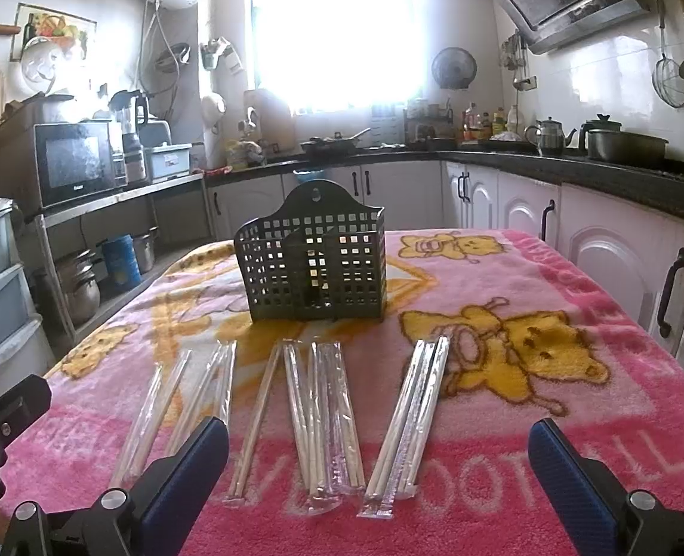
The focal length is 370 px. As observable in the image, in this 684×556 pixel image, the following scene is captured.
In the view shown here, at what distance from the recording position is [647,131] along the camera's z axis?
2.726ft

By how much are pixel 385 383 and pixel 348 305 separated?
0.14 metres

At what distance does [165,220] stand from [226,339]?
1.83 m

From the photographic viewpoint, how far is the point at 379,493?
0.20 metres

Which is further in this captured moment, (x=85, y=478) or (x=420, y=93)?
(x=420, y=93)

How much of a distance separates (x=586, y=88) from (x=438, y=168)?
877 millimetres

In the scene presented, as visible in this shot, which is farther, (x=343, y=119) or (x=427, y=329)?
(x=343, y=119)

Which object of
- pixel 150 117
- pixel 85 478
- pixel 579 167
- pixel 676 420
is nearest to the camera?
pixel 676 420

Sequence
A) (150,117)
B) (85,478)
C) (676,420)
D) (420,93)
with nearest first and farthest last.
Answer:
(676,420)
(85,478)
(150,117)
(420,93)

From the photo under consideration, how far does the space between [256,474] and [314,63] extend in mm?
2597

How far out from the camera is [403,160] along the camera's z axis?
1.81m

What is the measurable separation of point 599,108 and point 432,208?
39.80 inches

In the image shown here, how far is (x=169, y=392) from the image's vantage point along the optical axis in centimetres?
33.7

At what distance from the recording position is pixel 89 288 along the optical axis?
97.0 cm

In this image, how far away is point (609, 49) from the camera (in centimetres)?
90.6

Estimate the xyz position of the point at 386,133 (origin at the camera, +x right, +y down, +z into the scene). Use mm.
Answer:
(272, -956, 2272)

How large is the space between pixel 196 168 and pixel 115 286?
1.01 meters

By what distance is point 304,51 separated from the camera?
2.21 meters

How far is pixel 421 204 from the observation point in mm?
1879

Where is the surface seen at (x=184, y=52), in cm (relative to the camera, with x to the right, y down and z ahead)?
(-99.6, -140.2, 179.4)

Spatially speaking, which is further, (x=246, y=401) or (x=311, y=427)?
(x=246, y=401)

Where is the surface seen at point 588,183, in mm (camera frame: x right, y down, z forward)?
(420, -179, 519)

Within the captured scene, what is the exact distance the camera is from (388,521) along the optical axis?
0.594 ft
